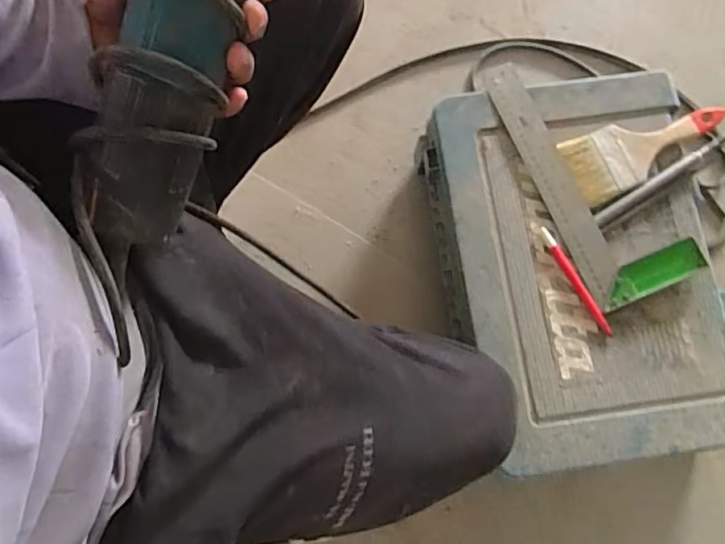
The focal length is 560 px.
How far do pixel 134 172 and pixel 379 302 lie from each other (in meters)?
0.41

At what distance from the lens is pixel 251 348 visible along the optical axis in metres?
0.42

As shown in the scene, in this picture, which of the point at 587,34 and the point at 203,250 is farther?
the point at 587,34

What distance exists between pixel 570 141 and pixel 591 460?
0.34 metres

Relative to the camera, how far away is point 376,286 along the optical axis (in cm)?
71.5

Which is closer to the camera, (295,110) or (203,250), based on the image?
(203,250)

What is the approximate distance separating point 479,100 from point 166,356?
0.45 m

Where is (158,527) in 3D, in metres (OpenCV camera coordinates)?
(-0.136, 0.171, 0.380)

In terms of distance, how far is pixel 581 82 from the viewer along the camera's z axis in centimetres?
64.9

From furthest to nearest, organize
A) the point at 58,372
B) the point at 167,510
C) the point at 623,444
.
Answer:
the point at 623,444 > the point at 167,510 > the point at 58,372

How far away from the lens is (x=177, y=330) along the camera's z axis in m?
0.40

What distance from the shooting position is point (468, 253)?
1.987 ft

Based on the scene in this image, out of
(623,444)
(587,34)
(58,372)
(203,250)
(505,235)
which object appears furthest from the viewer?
(587,34)

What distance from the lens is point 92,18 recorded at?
35.7 cm

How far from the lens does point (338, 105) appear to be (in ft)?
2.53

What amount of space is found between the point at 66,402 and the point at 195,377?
0.12 m

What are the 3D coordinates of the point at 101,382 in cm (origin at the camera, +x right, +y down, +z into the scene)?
(-14.6, 6.2, 32.1)

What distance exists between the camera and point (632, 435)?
21.92 inches

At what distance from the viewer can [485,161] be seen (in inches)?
25.00

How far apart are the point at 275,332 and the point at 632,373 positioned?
15.07 inches

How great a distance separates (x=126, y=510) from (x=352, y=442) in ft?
0.52

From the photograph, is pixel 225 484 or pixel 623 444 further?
pixel 623 444

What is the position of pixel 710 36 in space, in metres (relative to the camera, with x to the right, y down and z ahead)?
(0.495, -0.335, 0.780)
